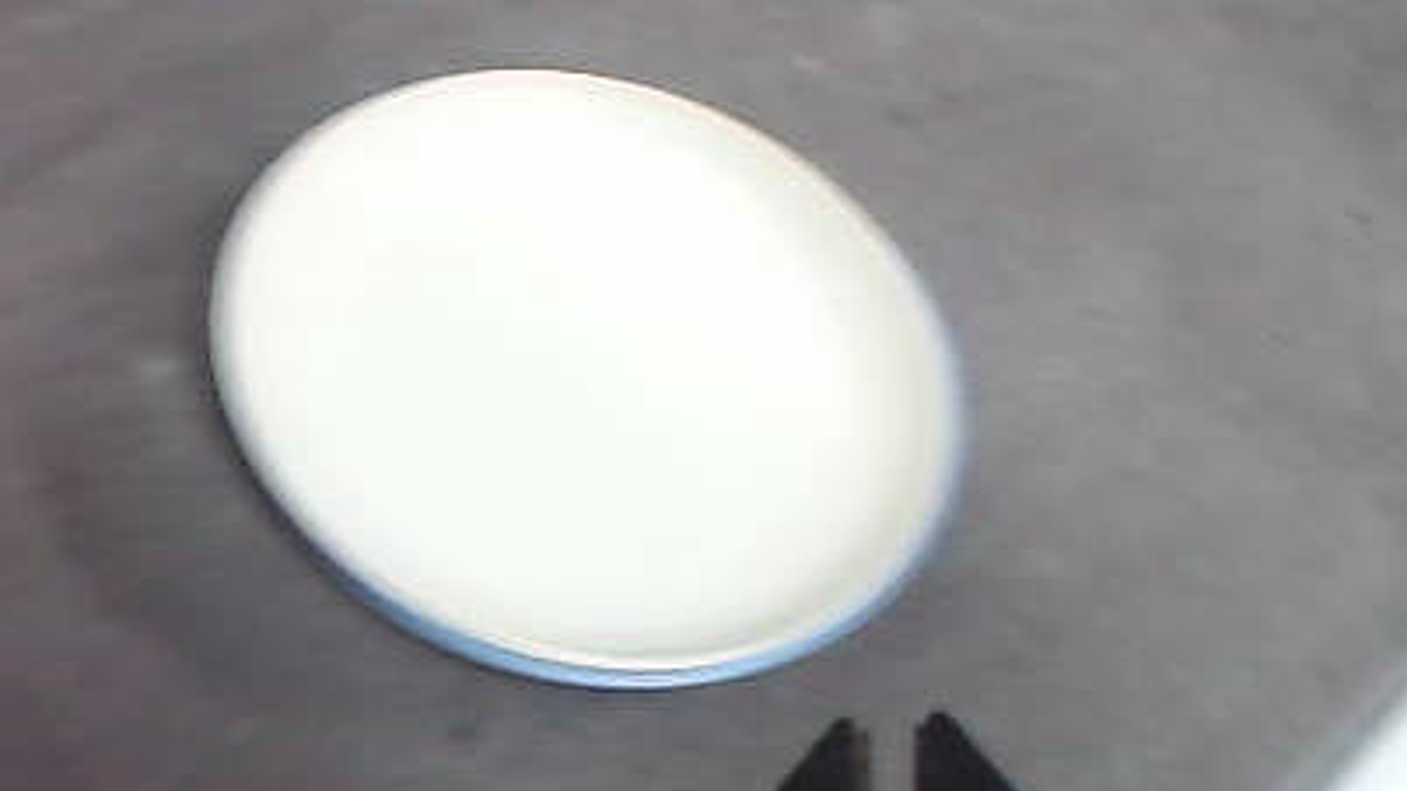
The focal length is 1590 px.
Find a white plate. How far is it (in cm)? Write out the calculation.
Position in the image: (582, 372)
Edge pixels: (216, 281), (953, 477)
Apparent span = √((953 - 216)² + (477 - 281)²) = 763 px
Actual span ≈ 21.6 cm
Depth = focal length × actual span / apparent span = 1590 × 21.6 / 763 = 45.0 cm
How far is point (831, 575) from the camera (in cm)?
45.3
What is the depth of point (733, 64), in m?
0.570
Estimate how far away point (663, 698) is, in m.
0.428
